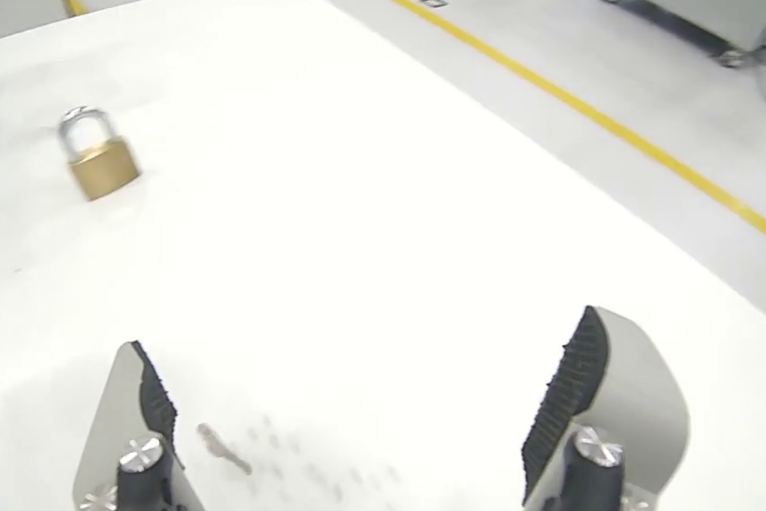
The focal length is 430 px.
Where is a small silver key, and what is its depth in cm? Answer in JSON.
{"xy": [221, 449], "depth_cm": 22.0}
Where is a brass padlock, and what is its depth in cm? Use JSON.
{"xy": [98, 160], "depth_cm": 30.6}
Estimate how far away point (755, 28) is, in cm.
212.6
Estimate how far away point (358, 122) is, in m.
0.390
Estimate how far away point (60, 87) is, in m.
0.402
